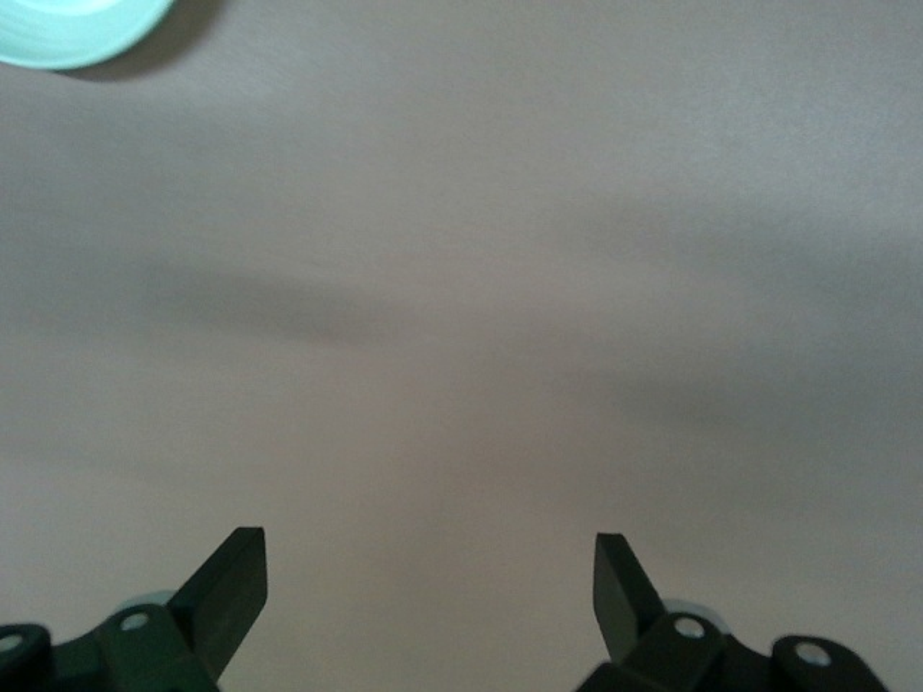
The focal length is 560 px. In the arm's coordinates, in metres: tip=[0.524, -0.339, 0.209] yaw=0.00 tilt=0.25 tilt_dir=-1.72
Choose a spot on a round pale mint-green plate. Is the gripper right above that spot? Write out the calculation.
Round pale mint-green plate: at (46, 35)
Where the gripper would land: (462, 337)
Offset right in the picture: about -0.222 m
Offset up in the picture: about 0.179 m
Picture right, in the arm's axes = (cos(yaw), sin(yaw)) = (cos(0.00), sin(0.00)) = (1.000, 0.000)
Picture up, in the arm's axes = (-sin(yaw), cos(yaw)) = (0.000, 1.000)
Move = offset right * picture right + offset up * picture up = -0.222 * (1.000, 0.000) + 0.179 * (0.000, 1.000) = (-0.222, 0.179) m
Goal = tip + move = (0.524, -0.339) + (-0.222, 0.179) = (0.302, -0.160) m
Distance to move = sqrt((-0.222)^2 + 0.179^2) = 0.285 m
Lined up (within 0.02 m)? 0.285 >= 0.02, so no
